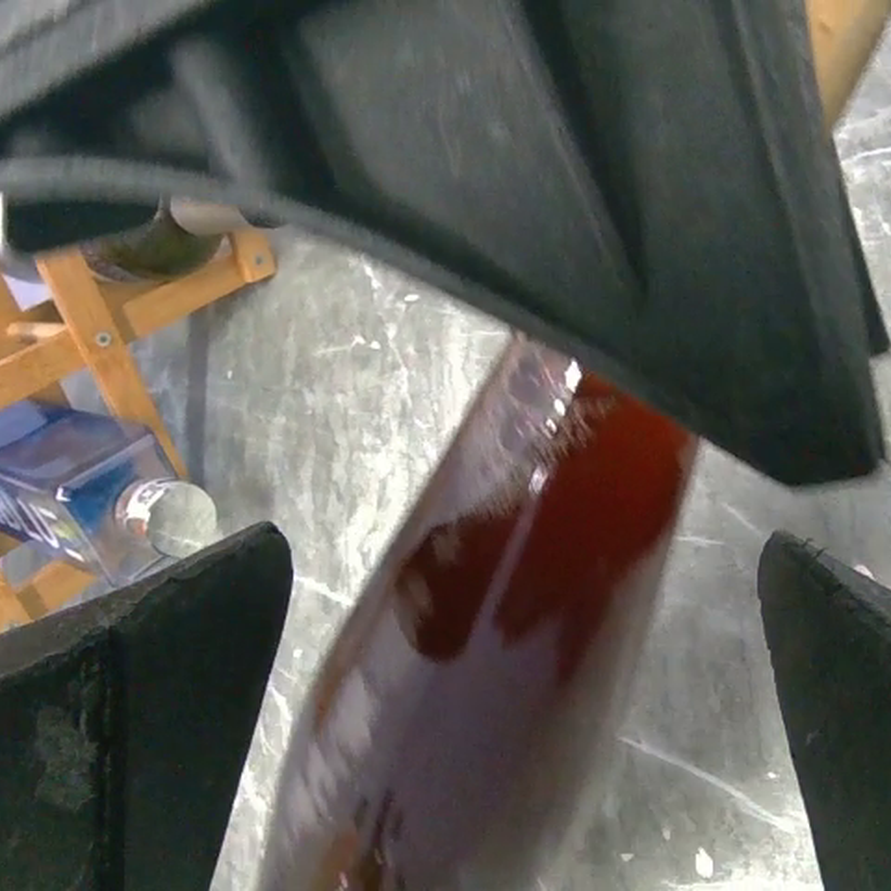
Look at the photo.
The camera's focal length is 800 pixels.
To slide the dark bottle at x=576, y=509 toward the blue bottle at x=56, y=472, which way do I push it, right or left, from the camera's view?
left
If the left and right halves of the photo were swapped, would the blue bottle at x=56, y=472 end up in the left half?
no
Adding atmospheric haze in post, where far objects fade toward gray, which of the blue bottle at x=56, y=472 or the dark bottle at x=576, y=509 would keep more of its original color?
the dark bottle
